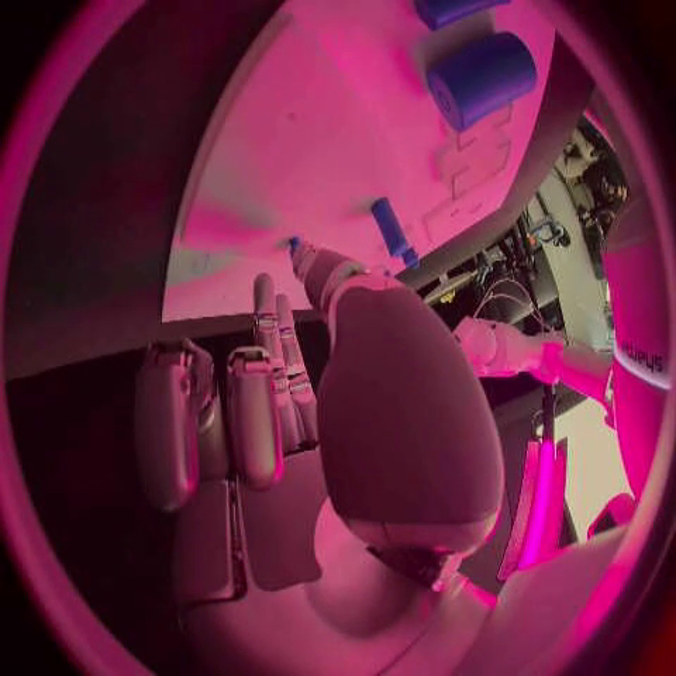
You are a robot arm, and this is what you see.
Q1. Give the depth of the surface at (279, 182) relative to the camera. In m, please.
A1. 0.10 metres

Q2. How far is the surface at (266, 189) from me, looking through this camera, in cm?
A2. 10 centimetres

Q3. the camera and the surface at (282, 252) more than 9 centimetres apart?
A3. yes

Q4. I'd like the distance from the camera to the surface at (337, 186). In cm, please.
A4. 12 centimetres

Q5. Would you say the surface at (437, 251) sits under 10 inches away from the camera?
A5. no

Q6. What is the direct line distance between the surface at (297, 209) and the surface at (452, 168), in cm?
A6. 13 centimetres

